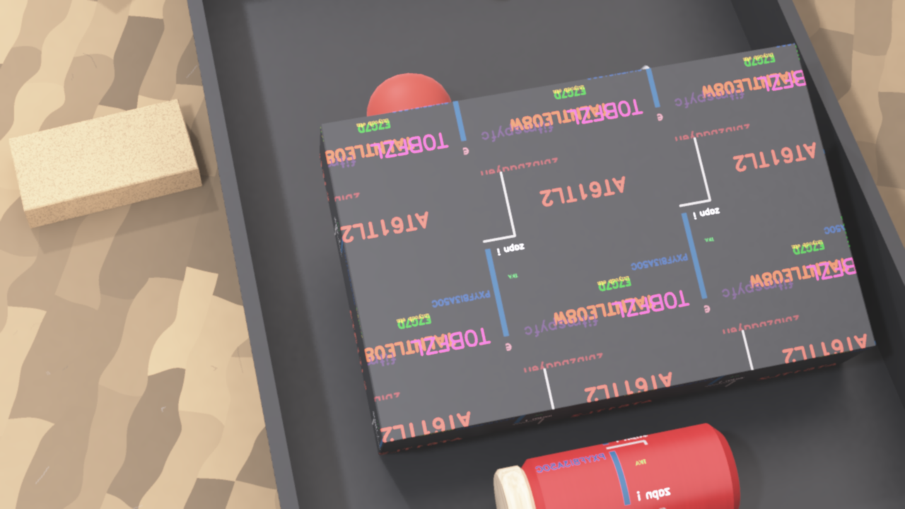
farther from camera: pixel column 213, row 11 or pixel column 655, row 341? Pixel column 213, row 11
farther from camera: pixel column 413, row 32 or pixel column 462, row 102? Pixel column 413, row 32
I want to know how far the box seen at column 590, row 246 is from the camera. Approximately 980 mm
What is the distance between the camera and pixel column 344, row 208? Approximately 972 mm
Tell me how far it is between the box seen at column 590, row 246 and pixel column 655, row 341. Approximately 68 mm
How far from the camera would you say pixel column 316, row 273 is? Approximately 1075 mm
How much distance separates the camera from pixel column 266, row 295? Approximately 1065 mm
